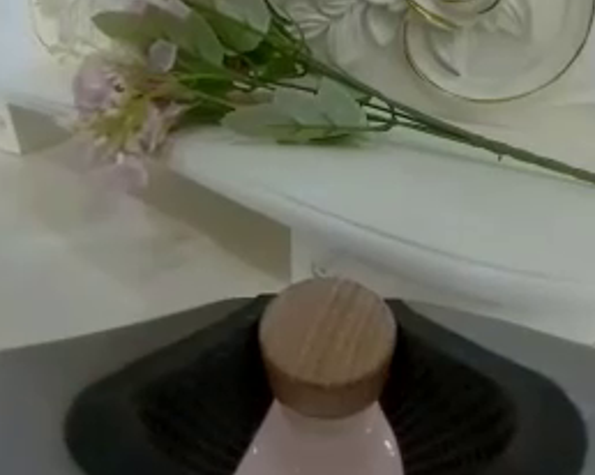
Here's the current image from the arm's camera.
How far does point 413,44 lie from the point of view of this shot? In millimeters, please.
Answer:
Approx. 185 mm.
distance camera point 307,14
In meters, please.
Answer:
Approx. 0.202 m.
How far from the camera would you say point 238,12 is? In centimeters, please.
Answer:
Approx. 15.1 cm.
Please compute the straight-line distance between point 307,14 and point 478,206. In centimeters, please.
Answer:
Approx. 16.6 cm.
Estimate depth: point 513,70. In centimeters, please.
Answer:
Approx. 17.0 cm.
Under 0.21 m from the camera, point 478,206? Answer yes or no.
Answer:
Yes.
